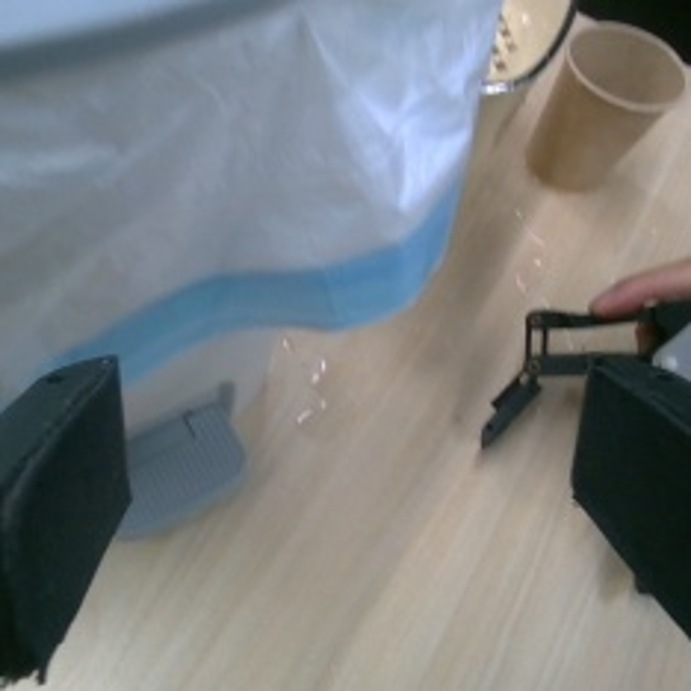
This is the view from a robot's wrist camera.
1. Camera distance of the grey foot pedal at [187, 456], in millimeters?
280 millimeters
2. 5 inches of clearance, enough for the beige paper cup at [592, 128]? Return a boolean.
True
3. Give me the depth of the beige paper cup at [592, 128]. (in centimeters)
37.4 centimeters
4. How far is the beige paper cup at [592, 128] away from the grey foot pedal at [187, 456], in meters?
0.300 meters
